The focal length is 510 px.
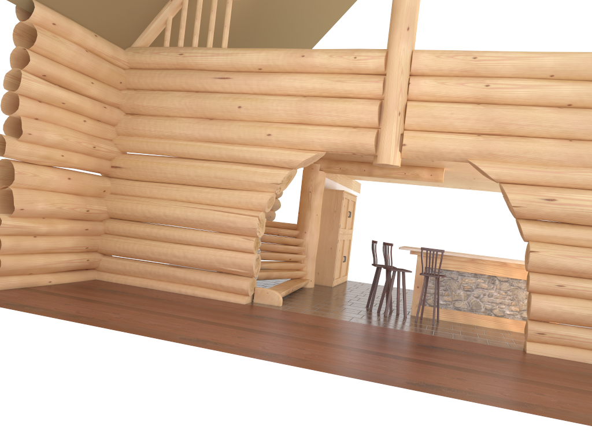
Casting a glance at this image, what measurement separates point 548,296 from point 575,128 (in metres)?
2.49

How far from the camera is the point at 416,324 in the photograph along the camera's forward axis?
8.82 metres

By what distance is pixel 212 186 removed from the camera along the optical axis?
9.32m

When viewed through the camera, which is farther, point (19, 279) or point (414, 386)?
point (19, 279)

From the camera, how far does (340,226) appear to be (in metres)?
12.7

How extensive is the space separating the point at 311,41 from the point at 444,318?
29.5 feet

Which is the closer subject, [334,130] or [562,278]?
[562,278]

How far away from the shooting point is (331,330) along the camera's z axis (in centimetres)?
750

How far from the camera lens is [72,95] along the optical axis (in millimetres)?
8460

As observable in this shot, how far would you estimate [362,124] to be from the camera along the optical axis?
27.8 ft

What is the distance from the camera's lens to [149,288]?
9370 mm

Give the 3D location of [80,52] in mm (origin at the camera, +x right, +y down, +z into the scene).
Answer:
(-3595, -2823, 8559)

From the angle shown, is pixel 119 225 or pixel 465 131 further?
pixel 119 225

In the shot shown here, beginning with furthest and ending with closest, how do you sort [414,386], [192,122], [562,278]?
[192,122]
[562,278]
[414,386]

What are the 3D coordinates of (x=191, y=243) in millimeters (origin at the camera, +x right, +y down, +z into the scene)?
(-1882, 381, 9248)

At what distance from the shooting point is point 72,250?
908cm

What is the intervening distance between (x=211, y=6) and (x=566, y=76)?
6.14 metres

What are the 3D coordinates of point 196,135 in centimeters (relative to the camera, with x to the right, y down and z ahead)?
(-180, -156, 926)

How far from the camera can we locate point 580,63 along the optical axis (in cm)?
750

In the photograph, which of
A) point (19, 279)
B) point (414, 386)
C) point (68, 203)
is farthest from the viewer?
point (68, 203)

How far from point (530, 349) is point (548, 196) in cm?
224

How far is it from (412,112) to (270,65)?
2.62 meters

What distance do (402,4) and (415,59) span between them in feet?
2.96
